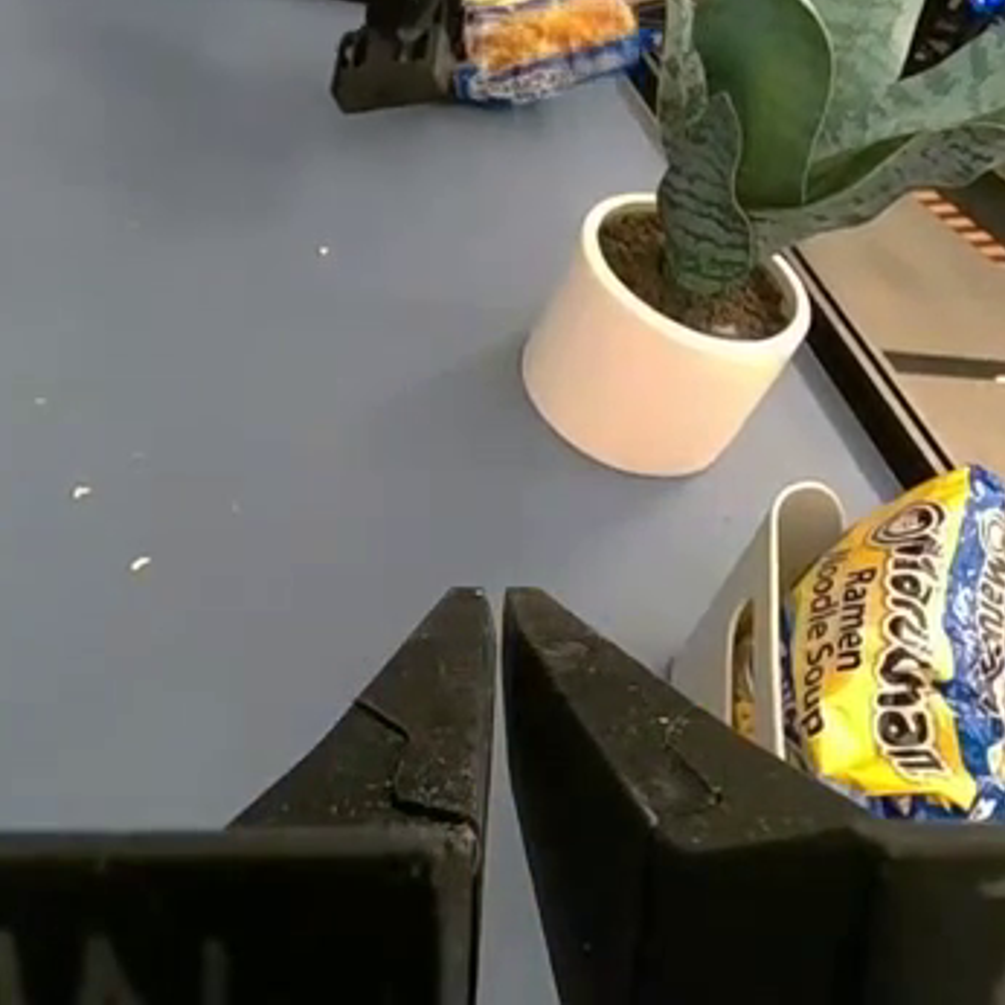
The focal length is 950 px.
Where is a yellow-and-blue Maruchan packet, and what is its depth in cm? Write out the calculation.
Location: (898, 669)
Edges: (785, 639), (1003, 639)
Apparent size = 1003 - 785 = 218 px
Actual size ≈ 5.8 cm
Distance from the camera = focal length × actual size / apparent size = 950 × 5.8 / 218 = 25.3 cm
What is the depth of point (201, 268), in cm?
40.9
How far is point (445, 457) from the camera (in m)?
0.376
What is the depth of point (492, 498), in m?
0.369
